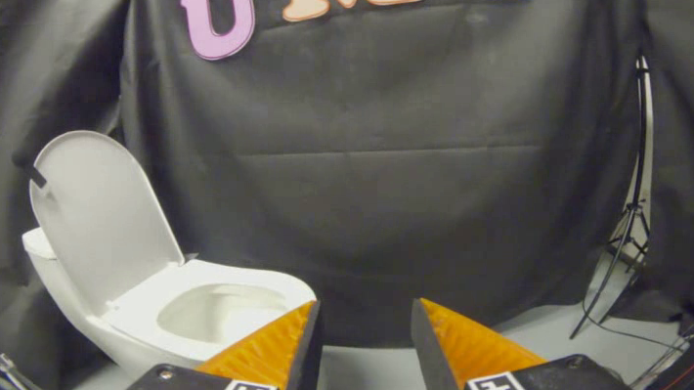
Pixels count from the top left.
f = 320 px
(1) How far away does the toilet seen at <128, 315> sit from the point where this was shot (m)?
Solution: 0.49 m
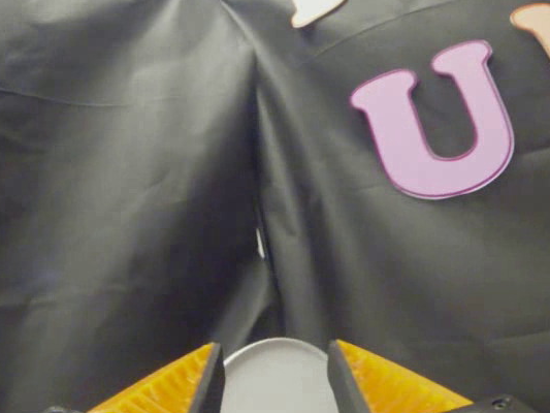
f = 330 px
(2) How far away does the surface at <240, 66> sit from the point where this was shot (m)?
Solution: 0.79 m
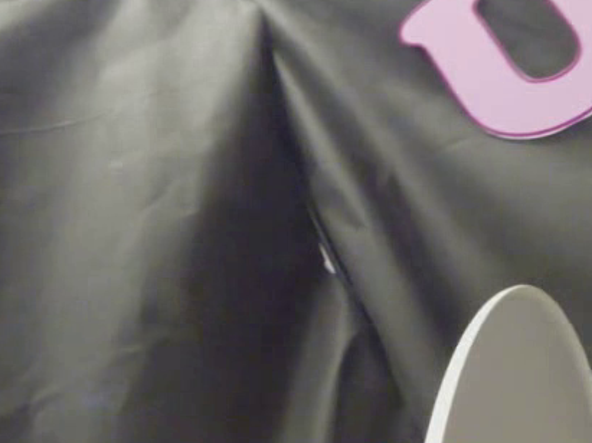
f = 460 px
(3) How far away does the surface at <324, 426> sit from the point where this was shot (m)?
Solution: 0.50 m
